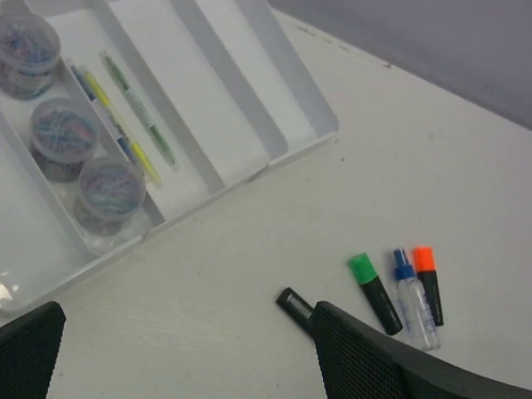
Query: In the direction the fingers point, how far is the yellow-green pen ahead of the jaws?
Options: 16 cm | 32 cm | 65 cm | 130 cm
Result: 32 cm
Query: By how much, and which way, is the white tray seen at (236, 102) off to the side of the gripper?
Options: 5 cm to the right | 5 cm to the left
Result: 5 cm to the right
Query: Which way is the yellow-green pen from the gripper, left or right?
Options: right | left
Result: left
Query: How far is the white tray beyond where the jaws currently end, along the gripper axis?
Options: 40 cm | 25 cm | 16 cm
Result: 40 cm
